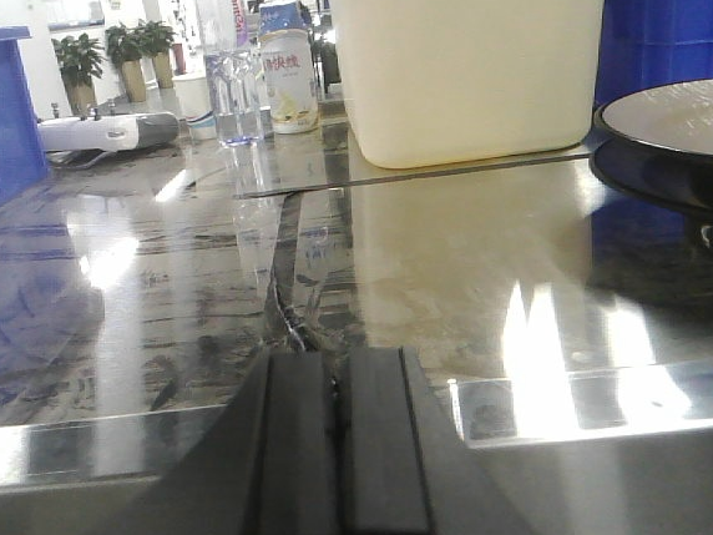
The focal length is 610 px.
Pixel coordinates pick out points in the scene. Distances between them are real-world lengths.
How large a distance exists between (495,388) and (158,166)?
1.819ft

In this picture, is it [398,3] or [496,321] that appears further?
[398,3]

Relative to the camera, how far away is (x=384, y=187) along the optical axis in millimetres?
545

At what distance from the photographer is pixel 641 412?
23.5 centimetres

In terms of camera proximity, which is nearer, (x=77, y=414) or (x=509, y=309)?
(x=77, y=414)

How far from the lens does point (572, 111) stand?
575 millimetres

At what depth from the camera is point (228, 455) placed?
0.08 meters

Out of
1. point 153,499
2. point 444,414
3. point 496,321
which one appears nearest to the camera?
point 153,499

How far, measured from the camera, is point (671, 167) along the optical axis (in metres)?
0.32

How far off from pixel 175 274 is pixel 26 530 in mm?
221

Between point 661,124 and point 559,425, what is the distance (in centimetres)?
26.0

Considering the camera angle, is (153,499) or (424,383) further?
(424,383)

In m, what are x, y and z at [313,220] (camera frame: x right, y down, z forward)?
(-0.034, -0.038, 0.487)

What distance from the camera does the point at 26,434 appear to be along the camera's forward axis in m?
0.26

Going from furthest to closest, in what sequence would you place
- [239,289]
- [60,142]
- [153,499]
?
1. [60,142]
2. [239,289]
3. [153,499]

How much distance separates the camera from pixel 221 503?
2.88 inches

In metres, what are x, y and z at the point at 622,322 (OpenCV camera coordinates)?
(0.129, 0.026, 0.306)

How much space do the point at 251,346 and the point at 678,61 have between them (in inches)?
18.71

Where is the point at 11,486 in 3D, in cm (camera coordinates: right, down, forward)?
(-12.6, 8.0, 22.4)

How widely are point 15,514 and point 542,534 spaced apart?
17.6 centimetres

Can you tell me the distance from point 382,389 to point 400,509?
0.98 inches

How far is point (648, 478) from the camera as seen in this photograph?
22.4cm

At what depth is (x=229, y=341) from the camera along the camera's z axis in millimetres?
324
